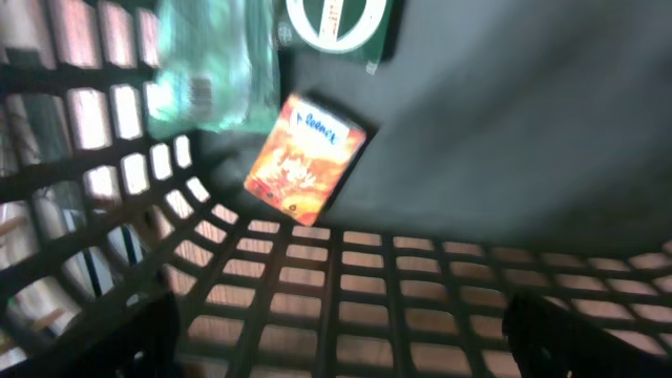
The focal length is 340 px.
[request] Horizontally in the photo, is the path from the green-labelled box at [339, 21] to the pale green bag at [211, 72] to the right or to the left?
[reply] Left
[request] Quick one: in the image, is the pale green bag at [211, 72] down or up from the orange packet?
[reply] Up
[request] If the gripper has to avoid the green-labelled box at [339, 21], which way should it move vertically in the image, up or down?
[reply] Down
